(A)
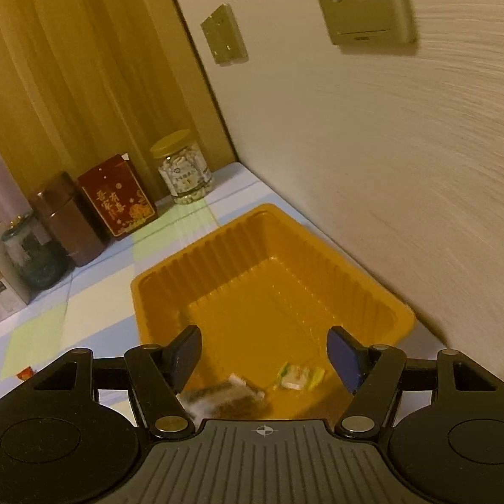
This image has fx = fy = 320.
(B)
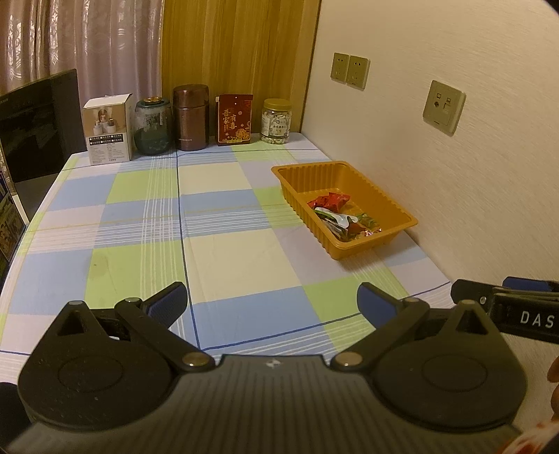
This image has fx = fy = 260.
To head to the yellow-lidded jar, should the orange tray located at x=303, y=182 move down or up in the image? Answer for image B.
up
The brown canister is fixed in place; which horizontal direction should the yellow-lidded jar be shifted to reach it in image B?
left
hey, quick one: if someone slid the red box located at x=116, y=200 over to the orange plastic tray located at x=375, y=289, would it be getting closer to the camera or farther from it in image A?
closer
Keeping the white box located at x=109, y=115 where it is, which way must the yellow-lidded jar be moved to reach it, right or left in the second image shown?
left
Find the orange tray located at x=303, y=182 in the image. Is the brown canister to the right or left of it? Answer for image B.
left
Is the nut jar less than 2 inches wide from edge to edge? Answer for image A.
No
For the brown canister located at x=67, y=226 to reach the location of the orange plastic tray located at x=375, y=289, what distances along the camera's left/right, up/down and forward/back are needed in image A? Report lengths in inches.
20.0 to the right, 3.6 down, 12.7 back
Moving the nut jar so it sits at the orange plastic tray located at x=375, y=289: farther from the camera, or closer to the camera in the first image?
closer
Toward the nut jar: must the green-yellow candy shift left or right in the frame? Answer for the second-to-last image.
left
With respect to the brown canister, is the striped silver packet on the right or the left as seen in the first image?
right
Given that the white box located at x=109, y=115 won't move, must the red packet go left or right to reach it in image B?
left
